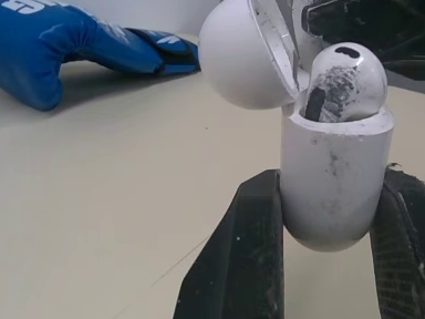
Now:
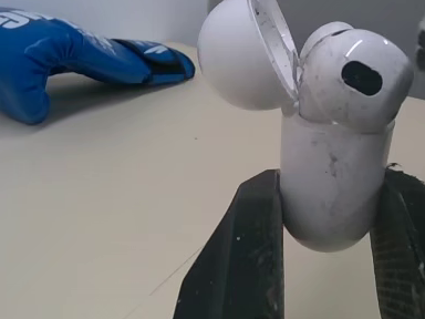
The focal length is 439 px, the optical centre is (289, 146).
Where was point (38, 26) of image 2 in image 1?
[52, 12]
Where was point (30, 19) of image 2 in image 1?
[45, 5]
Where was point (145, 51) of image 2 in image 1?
[157, 41]
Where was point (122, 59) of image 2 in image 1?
[134, 48]
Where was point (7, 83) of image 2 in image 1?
[21, 69]
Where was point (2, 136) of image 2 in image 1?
[15, 121]
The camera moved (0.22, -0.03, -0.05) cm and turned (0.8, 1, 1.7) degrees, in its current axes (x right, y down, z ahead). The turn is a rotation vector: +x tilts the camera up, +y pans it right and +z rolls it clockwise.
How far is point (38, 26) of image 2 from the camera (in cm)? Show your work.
Match in image 1: (52, 12)
Lens distortion: small
Without the rotation = (52, 12) rotated by (-0.8, -1, -1.7) degrees = (39, 25)
Disparity in x = 39 − 38 = 1 px, too small to triangulate
Depth ≈ 44.3 cm
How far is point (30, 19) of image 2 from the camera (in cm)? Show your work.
Match in image 1: (45, 5)
Lens distortion: small
Without the rotation = (45, 5) rotated by (-0.8, -1, -1.7) degrees = (32, 18)
Disparity in x = 32 − 30 = 2 px, too small to triangulate
Depth ≈ 44.8 cm
